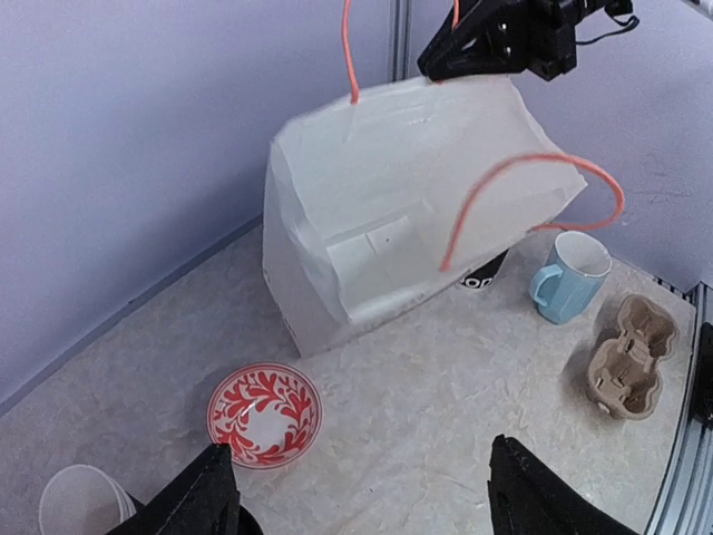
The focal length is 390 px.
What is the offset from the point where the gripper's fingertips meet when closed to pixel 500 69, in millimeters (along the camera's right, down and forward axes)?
(103, -195, 155)

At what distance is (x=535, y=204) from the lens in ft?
0.835

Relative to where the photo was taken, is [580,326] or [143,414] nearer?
[143,414]

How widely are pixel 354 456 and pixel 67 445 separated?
1.167 ft

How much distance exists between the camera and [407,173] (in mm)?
248

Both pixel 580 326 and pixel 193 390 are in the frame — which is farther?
pixel 580 326

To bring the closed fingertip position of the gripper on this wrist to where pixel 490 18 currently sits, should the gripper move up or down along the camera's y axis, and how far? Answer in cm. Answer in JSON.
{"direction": "up", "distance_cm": 22.0}

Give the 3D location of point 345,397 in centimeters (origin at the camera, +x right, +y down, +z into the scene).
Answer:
(-1.3, 14.6, 43.1)

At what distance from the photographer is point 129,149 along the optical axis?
1.417 feet

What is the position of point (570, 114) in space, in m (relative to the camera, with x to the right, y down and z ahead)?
(0.377, -0.272, 0.590)

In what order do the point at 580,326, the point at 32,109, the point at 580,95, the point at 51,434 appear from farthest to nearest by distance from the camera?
the point at 580,95 → the point at 580,326 → the point at 51,434 → the point at 32,109

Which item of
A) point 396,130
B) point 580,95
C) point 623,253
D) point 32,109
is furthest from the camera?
point 623,253

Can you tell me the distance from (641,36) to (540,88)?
0.214m

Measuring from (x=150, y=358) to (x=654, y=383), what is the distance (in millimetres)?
643

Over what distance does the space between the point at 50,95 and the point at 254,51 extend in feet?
0.964

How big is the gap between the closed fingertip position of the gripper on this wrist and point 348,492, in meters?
0.312

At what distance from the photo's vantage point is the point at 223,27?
1.447 ft

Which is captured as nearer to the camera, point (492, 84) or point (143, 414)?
point (492, 84)

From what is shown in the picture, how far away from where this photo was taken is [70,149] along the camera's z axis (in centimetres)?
36.5

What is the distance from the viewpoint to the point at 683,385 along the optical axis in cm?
41.3

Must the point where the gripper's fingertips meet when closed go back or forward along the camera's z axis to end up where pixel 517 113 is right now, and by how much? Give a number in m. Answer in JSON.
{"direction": "forward", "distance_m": 0.172}

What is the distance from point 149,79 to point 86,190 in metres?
0.159

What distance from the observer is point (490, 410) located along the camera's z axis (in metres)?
0.415

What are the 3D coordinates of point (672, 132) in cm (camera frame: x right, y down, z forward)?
(51.7, -22.4, 47.5)

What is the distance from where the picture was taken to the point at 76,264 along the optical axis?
437mm

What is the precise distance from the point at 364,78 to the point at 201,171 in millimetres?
378

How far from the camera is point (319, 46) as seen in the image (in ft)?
1.923
